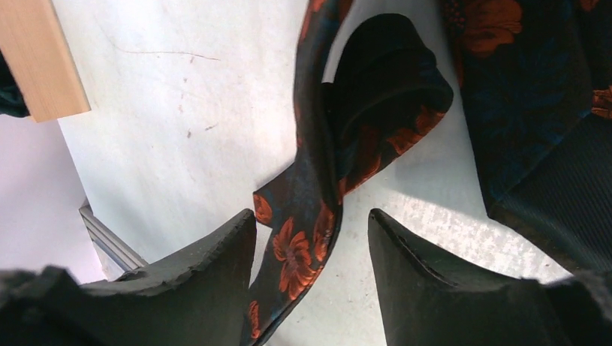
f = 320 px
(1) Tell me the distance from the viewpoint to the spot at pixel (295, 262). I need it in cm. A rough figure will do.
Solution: 17 cm
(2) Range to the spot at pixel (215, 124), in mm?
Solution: 231 mm
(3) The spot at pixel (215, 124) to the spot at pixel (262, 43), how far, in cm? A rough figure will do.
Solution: 8 cm
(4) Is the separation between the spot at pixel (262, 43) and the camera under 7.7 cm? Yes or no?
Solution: no
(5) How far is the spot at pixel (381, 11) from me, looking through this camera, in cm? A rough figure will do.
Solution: 13 cm
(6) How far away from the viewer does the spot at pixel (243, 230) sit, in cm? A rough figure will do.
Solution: 12 cm
